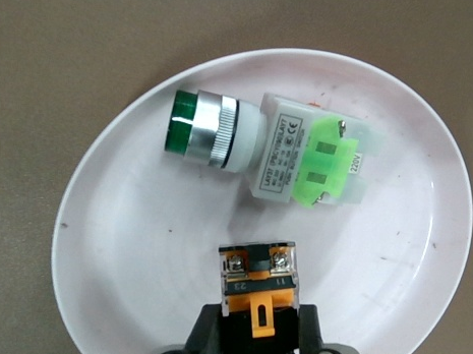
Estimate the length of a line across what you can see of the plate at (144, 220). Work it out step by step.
Real span ≈ 17.6 cm
Opposite edges: (58, 214), (471, 205)
Span in the image = √((471 - 58)² + (214 - 205)²) = 413 px
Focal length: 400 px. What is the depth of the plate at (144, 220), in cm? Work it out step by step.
Depth = focal length × real span / span in the image = 400 × 17.6 / 413 = 17.0 cm
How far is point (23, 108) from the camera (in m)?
0.15
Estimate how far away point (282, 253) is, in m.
0.16
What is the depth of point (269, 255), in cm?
16.1
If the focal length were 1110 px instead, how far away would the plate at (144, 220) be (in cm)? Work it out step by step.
Depth = focal length × real span / span in the image = 1110 × 17.6 / 413 = 47.3 cm
